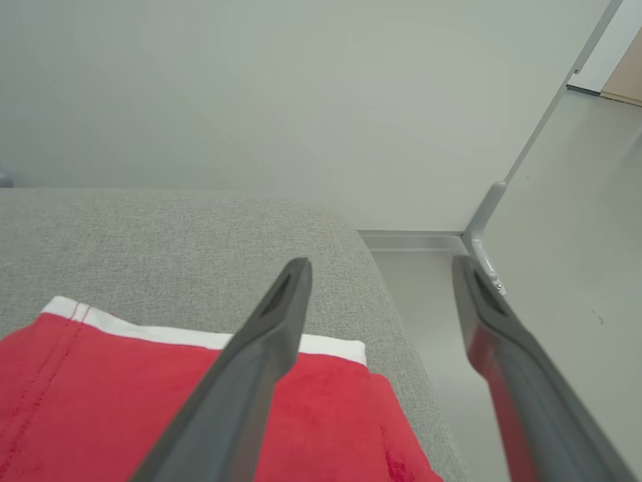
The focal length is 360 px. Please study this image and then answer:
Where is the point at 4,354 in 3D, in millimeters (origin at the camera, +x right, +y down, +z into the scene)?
(-152, 55, 189)

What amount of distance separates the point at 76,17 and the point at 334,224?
0.433 meters

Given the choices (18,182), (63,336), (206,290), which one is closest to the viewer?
(63,336)

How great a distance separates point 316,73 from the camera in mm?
577

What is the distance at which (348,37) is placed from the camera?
54.2cm

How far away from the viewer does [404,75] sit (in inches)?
23.40

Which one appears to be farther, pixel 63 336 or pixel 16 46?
pixel 16 46

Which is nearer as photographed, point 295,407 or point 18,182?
point 295,407

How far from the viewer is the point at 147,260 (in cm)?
28.7

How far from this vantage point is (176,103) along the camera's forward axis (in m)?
0.582

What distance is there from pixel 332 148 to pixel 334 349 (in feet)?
1.607

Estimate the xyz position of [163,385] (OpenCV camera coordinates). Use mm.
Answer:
(-81, 76, 200)

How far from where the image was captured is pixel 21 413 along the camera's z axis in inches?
6.95

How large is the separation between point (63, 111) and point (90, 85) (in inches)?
2.46

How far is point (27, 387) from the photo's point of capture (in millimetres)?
184

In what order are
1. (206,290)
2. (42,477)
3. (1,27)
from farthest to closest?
(1,27) > (206,290) > (42,477)

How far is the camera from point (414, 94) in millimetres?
619

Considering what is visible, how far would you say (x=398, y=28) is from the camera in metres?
0.540

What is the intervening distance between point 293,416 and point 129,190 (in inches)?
10.00

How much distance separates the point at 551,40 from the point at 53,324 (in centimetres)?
76.0

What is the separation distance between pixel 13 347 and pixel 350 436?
0.175 meters

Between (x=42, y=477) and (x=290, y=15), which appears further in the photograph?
(x=290, y=15)

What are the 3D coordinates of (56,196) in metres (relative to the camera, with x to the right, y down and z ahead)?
(-0.215, -0.037, 0.320)
